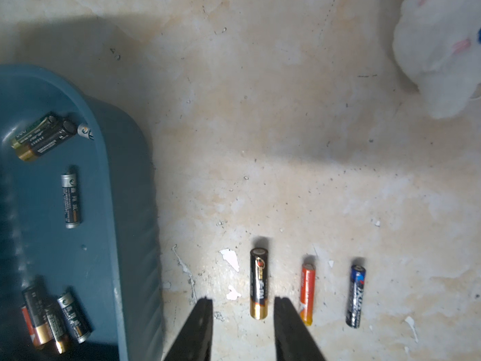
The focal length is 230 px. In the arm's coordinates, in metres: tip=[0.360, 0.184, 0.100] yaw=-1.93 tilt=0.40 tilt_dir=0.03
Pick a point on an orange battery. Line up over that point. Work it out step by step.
Orange battery: pixel (306, 294)
Spot straight below the gripper: (256, 239)
Offset right in the image ≈ 0.038 m
Offset up in the image ≈ -0.034 m
Image right, in the arm's axes = (cos(yaw), sin(yaw)) = (cos(-1.93), sin(-1.93)) = (-0.352, -0.936)
Image up, in the arm's axes = (-sin(yaw), cos(yaw)) = (0.936, -0.352)
Move = offset right × image right + offset up × image up = 0.038 × (-0.352, -0.936) + (-0.034) × (0.936, -0.352) = (-0.045, -0.024) m
New position = tip + move = (0.360, 0.184) + (-0.045, -0.024) = (0.315, 0.160) m
Distance to move = √((-0.045)² + (-0.024)²) = 0.051 m
Lined up to begin with (within 0.02 m)? 0.051 ≥ 0.02, so no
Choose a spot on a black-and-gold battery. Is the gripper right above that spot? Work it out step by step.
Black-and-gold battery: pixel (259, 283)
Spot straight below the gripper: (256, 239)
Offset right in the image ≈ 0.004 m
Offset up in the image ≈ -0.026 m
Image right, in the arm's axes = (cos(yaw), sin(yaw)) = (cos(-1.93), sin(-1.93)) = (-0.352, -0.936)
Image up, in the arm's axes = (-sin(yaw), cos(yaw)) = (0.936, -0.352)
Move = offset right × image right + offset up × image up = 0.004 × (-0.352, -0.936) + (-0.026) × (0.936, -0.352) = (-0.026, 0.005) m
New position = tip + move = (0.360, 0.184) + (-0.026, 0.005) = (0.334, 0.189) m
Distance to move = √((-0.026)² + 0.005²) = 0.026 m
Lined up (within 0.02 m)? 0.026 ≥ 0.02, so no
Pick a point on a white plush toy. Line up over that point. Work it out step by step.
White plush toy: pixel (466, 40)
Spot straight below the gripper: (256, 239)
Offset right in the image ≈ 0.105 m
Offset up in the image ≈ 0.116 m
Image right, in the arm's axes = (cos(yaw), sin(yaw)) = (cos(-1.93), sin(-1.93)) = (-0.352, -0.936)
Image up, in the arm's axes = (-sin(yaw), cos(yaw)) = (0.936, -0.352)
Move = offset right × image right + offset up × image up = 0.105 × (-0.352, -0.936) + 0.116 × (0.936, -0.352) = (0.072, -0.139) m
New position = tip + move = (0.360, 0.184) + (0.072, -0.139) = (0.432, 0.045) m
Distance to move = √(0.072² + (-0.139)²) = 0.157 m
Lined up to begin with (within 0.02 m)? 0.157 ≥ 0.02, so no
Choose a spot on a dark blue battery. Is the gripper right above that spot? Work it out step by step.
Dark blue battery: pixel (356, 296)
Spot straight below the gripper: (256, 239)
Offset right in the image ≈ 0.073 m
Offset up in the image ≈ -0.032 m
Image right, in the arm's axes = (cos(yaw), sin(yaw)) = (cos(-1.93), sin(-1.93)) = (-0.352, -0.936)
Image up, in the arm's axes = (-sin(yaw), cos(yaw)) = (0.936, -0.352)
Move = offset right × image right + offset up × image up = 0.073 × (-0.352, -0.936) + (-0.032) × (0.936, -0.352) = (-0.056, -0.057) m
New position = tip + move = (0.360, 0.184) + (-0.056, -0.057) = (0.304, 0.127) m
Distance to move = √((-0.056)² + (-0.057)²) = 0.080 m
Lined up (within 0.02 m)? 0.080 ≥ 0.02, so no
